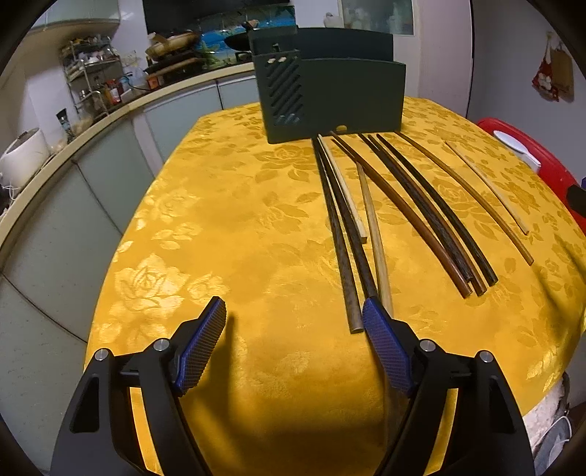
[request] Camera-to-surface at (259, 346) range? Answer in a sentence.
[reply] The surface at (259, 346) sits about 11.6 centimetres away.
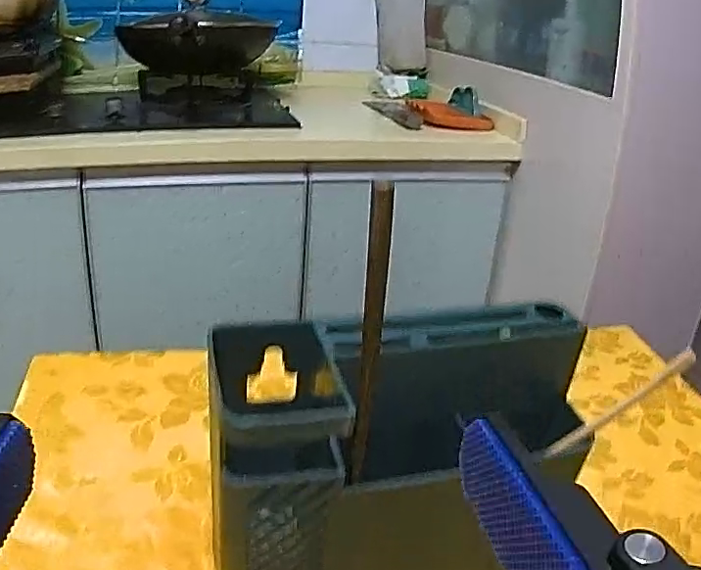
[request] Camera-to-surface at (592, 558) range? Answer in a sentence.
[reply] The surface at (592, 558) sits about 7.8 centimetres away.
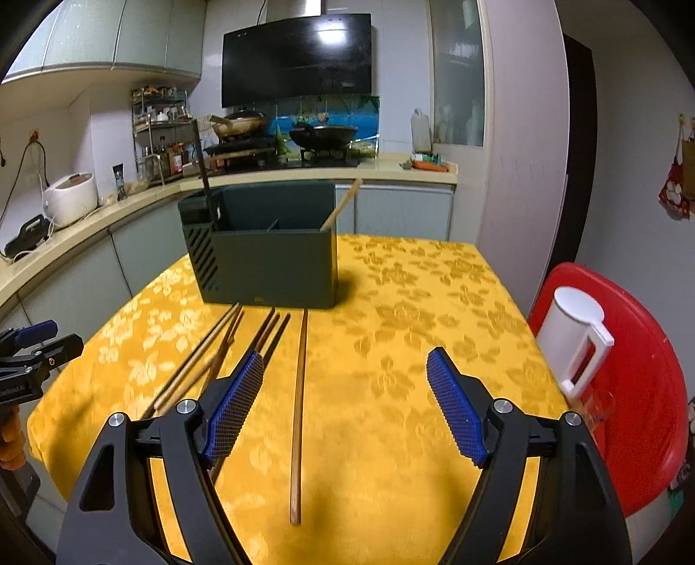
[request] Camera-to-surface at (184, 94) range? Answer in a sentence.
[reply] The surface at (184, 94) sits about 112.8 centimetres away.
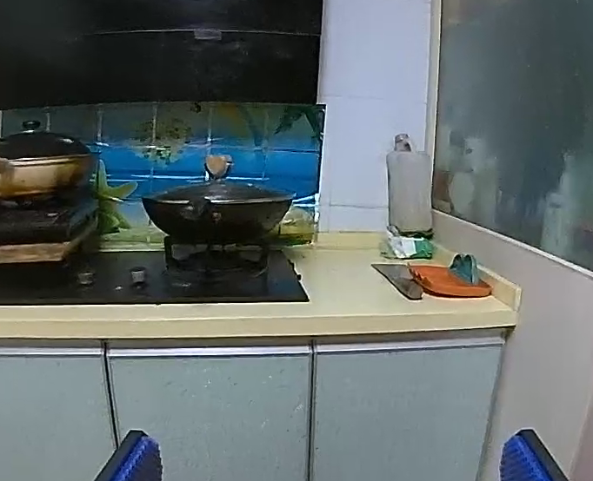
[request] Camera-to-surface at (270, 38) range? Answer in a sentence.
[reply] The surface at (270, 38) sits about 122.6 centimetres away.
